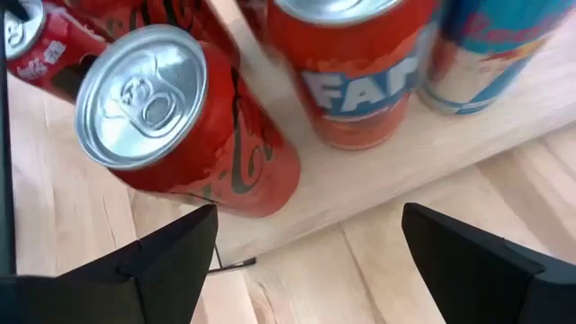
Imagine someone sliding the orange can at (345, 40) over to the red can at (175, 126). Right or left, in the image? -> left
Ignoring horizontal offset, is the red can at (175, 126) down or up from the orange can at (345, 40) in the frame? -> down
